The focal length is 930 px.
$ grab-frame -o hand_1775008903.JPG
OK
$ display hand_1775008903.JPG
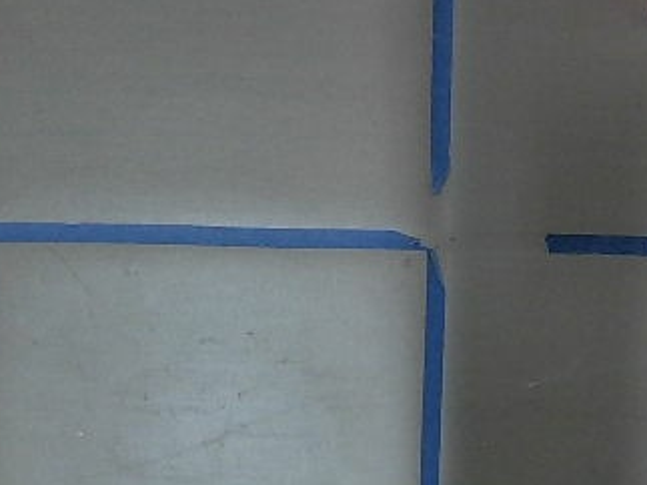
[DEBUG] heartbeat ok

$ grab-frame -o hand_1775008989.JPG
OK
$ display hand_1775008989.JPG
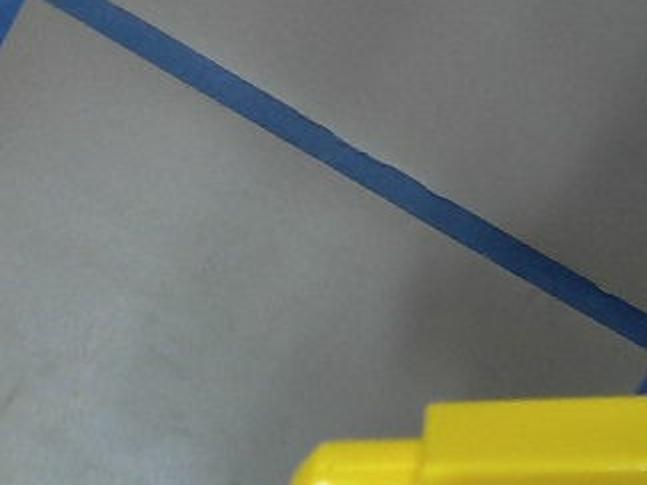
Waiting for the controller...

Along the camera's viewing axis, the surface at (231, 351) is 304 millimeters out.
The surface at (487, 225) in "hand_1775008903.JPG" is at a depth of 470 millimeters.
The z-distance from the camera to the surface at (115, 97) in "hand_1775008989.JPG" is 301 millimeters.
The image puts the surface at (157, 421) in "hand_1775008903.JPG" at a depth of 497 millimeters.
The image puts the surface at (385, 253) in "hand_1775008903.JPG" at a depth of 477 millimeters.
